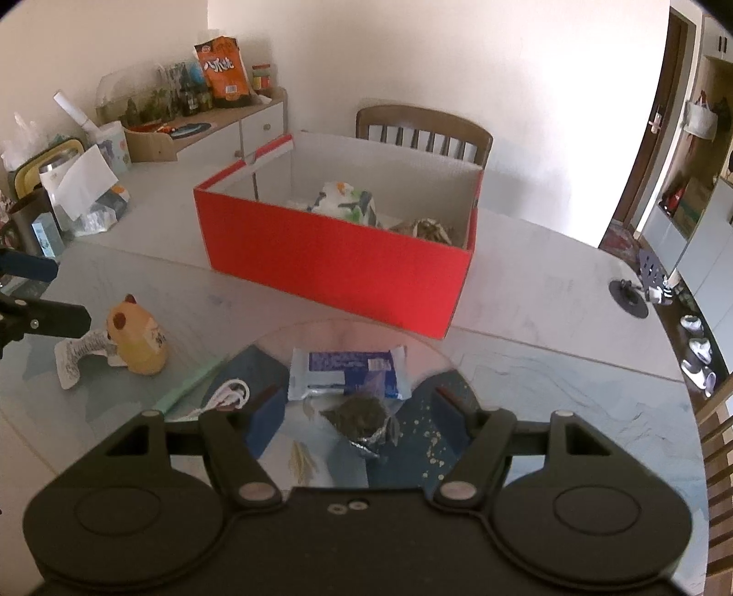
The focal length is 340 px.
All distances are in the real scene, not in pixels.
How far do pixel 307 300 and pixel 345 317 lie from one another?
0.152 feet

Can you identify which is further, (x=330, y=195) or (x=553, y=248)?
(x=553, y=248)

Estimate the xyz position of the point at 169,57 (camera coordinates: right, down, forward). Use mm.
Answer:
(-642, -866, 773)

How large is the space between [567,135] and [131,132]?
129.2cm

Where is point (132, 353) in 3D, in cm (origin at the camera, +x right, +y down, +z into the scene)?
(-18.9, 3.3, 23.9)

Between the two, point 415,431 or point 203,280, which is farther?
point 203,280

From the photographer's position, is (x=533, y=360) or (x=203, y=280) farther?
(x=203, y=280)

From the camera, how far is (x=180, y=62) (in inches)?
32.75

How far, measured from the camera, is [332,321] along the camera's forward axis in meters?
0.337

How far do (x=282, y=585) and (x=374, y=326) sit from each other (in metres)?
0.302

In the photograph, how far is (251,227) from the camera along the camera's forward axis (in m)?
0.309

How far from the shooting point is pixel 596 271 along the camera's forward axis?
44.3 centimetres

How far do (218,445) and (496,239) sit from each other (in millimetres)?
481

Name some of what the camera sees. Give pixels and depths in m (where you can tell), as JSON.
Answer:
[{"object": "blue-and-white snack packet", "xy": [347, 371], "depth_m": 0.280}, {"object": "sideboard", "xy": [219, 124], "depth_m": 0.783}, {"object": "red box", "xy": [339, 270], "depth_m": 0.308}, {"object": "round glass turntable", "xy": [458, 366]}, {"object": "yellow plush toy", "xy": [137, 339], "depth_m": 0.236}, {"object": "white cable", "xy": [227, 396]}]

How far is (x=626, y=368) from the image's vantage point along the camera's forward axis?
313mm

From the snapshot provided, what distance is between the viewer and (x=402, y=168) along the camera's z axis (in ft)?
1.385

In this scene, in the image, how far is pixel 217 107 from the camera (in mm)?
923

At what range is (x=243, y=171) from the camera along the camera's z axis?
1.213ft
